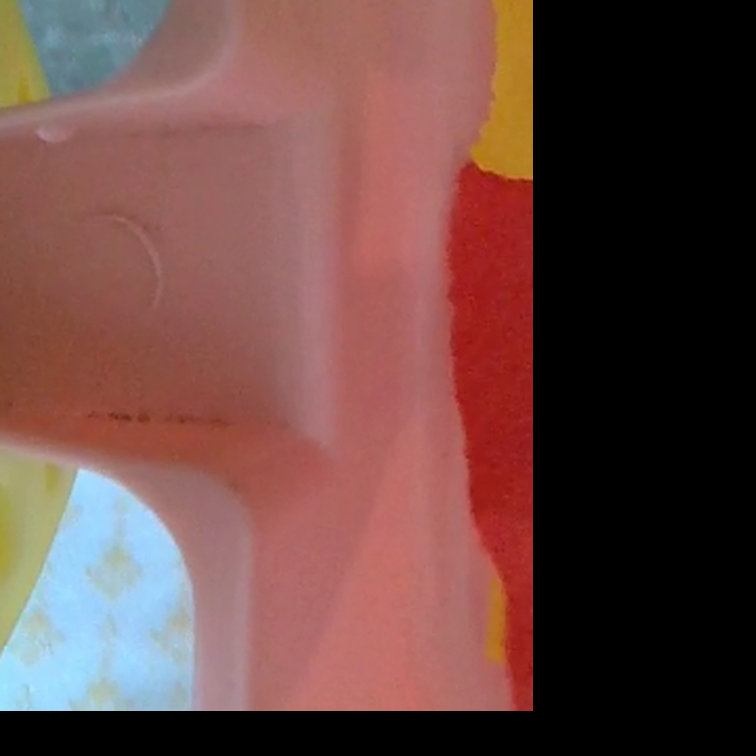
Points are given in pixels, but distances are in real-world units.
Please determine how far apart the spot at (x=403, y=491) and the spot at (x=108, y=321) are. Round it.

roughly 3 centimetres

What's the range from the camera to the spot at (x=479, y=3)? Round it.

roughly 7 centimetres

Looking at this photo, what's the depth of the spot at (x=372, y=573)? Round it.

roughly 7 centimetres

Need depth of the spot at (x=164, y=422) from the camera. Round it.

roughly 7 centimetres

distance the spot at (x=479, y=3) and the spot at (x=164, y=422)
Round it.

roughly 4 centimetres

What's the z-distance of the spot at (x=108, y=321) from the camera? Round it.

roughly 7 centimetres

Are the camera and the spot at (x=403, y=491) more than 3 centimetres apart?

yes

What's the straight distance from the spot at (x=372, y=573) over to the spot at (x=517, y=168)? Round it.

roughly 4 centimetres

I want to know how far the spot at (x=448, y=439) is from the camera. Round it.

roughly 7 centimetres

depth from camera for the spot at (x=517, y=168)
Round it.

roughly 7 centimetres

